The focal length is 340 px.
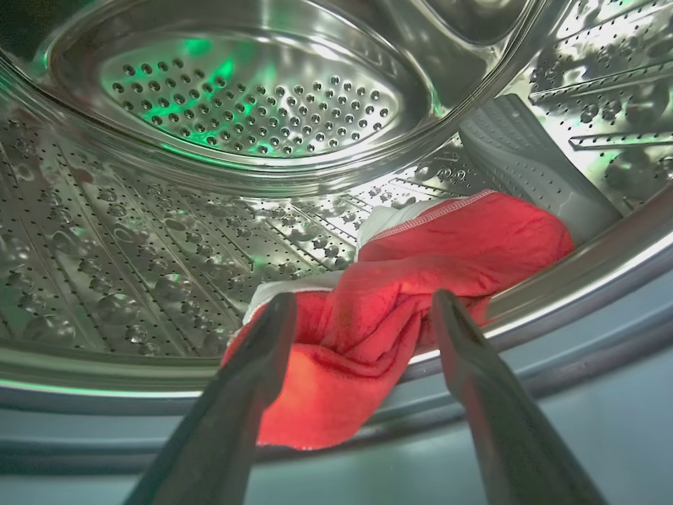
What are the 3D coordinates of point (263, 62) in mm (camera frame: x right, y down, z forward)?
(-71, -188, 349)

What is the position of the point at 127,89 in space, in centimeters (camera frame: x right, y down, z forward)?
(-21.2, -16.6, 36.4)

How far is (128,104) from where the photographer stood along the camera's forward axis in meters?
0.369

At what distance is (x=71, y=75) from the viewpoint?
34.9cm

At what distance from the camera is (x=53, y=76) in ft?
1.127

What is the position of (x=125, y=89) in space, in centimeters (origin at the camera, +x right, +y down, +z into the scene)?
(-21.4, -16.6, 36.4)

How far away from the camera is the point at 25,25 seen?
1.014ft

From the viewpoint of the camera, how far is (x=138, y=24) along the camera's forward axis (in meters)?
0.336

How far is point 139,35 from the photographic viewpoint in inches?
13.47

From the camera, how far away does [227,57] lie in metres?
0.348

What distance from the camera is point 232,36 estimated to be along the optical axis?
1.131 ft

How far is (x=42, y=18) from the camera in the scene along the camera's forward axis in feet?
1.018
